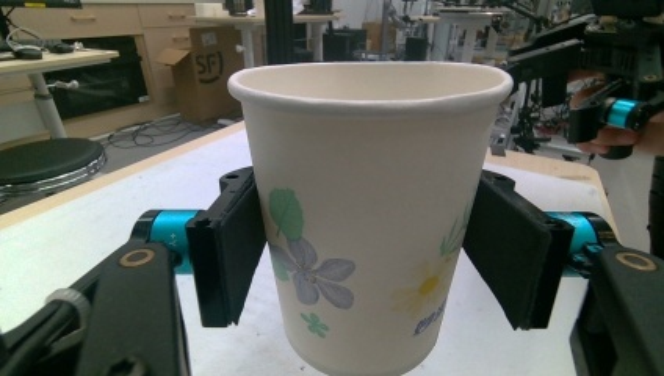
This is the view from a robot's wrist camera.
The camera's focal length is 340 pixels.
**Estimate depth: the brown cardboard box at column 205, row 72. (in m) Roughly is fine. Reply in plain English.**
The camera sees the brown cardboard box at column 205, row 72 at a depth of 2.39 meters.

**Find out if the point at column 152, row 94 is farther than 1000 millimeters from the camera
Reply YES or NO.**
YES

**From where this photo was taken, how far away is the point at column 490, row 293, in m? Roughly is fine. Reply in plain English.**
The point at column 490, row 293 has a depth from the camera of 0.25 meters.

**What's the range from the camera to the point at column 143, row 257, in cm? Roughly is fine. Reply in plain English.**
Along the camera's viewing axis, the point at column 143, row 257 is 6 centimeters out.

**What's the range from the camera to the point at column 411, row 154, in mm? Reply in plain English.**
The point at column 411, row 154 sits 62 millimeters from the camera.

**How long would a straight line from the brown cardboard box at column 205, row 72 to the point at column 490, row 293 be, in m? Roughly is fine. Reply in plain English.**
The Euclidean distance from the brown cardboard box at column 205, row 72 to the point at column 490, row 293 measures 2.53 meters.

